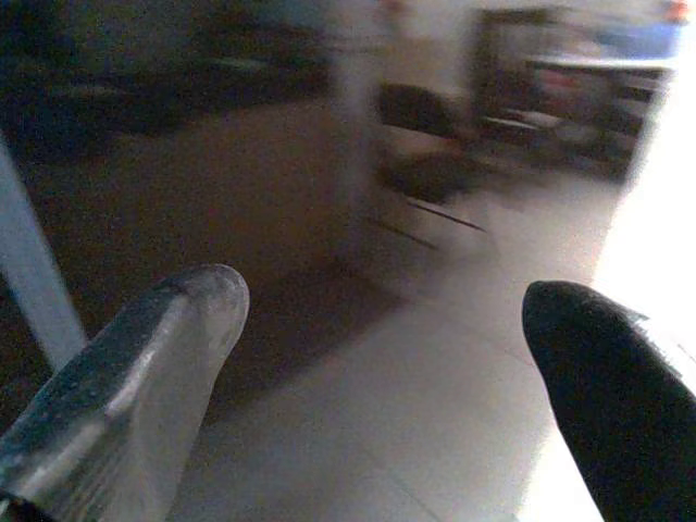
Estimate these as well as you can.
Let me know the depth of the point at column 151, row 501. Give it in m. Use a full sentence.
From the lens, the point at column 151, row 501 is about 0.064 m away.
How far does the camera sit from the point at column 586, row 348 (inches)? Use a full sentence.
From the viewpoint of this photo, the point at column 586, row 348 is 3.0 in away.
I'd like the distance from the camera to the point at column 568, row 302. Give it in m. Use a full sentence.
In this image, the depth of the point at column 568, row 302 is roughly 0.082 m.
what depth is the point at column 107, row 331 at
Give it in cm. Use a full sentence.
Seen from the camera, the point at column 107, row 331 lies at a depth of 6.4 cm.
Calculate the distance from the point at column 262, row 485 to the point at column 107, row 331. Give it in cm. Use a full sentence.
A string stretched from the point at column 262, row 485 to the point at column 107, row 331 would measure 83.2 cm.
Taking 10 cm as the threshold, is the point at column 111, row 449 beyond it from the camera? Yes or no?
No
